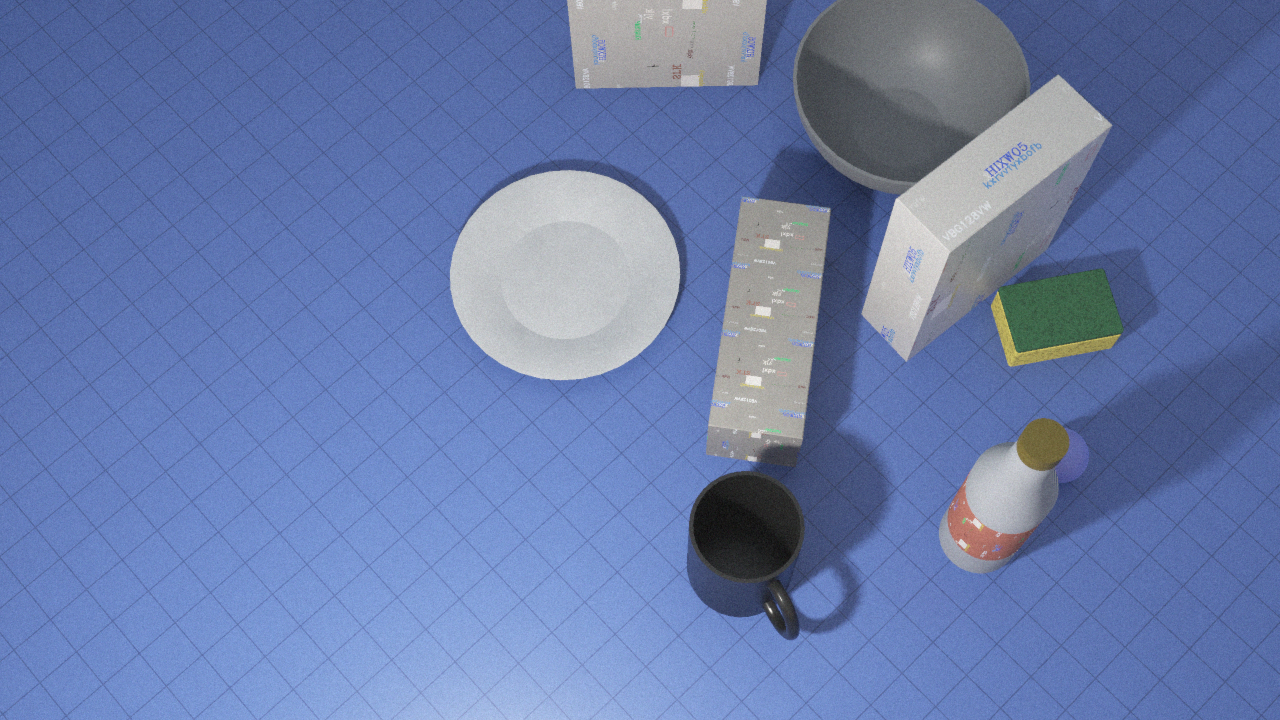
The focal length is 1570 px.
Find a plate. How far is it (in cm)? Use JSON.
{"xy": [565, 275], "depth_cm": 129.2}
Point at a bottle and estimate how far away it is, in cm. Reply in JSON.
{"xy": [1004, 498], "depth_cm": 105.5}
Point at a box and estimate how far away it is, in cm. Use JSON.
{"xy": [768, 332], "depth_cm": 119.8}
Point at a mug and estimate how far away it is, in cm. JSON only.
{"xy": [746, 546], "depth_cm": 120.6}
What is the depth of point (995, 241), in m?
1.142
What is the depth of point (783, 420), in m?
1.172
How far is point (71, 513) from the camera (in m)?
1.227
